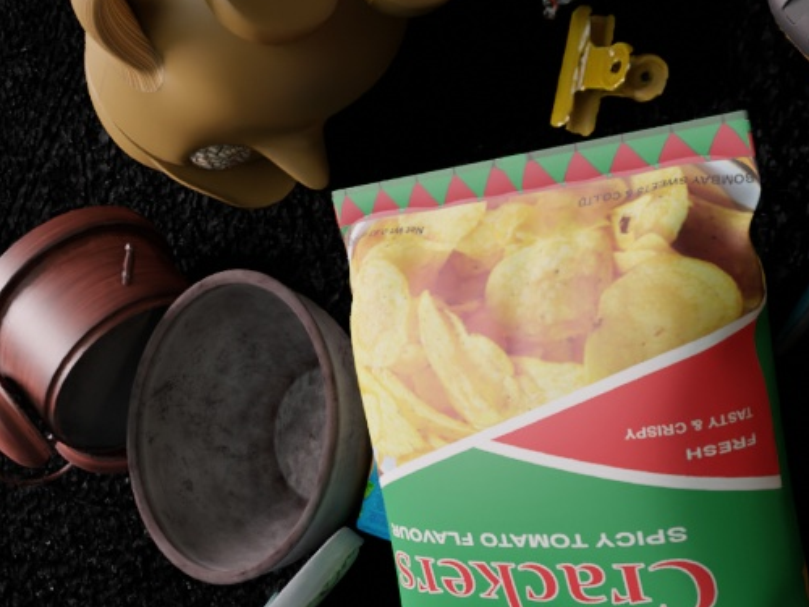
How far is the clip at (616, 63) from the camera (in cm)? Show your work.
Opposite edges: (610, 15), (585, 136)
True size ≈ 5.2 cm
Size in the image = √((610 - 585)² + (136 - 15)²) = 124 px
Focal length ≈ 1480 px
Depth = focal length × true size / size in the image = 1480 × 5.2 / 124 = 62.1 cm
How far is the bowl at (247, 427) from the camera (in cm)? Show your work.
Opposite edges: (243, 270), (243, 584)
True size ≈ 15.0 cm
Size in the image = 584 - 270 = 314 px
Depth = focal length × true size / size in the image = 1480 × 15.0 / 314 = 70.7 cm
